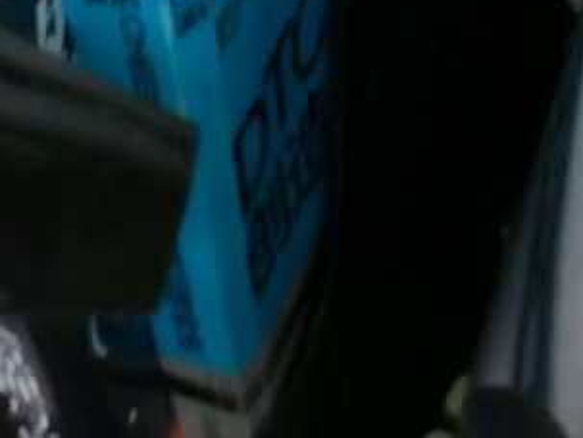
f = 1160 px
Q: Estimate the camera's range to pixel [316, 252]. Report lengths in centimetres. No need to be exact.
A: 27
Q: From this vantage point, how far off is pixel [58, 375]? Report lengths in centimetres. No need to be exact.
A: 22
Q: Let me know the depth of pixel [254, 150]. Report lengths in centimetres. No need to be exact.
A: 23
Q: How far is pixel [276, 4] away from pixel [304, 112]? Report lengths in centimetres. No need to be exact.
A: 3
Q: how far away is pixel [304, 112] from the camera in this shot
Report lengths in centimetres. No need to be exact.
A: 25
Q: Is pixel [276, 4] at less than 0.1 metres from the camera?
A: no
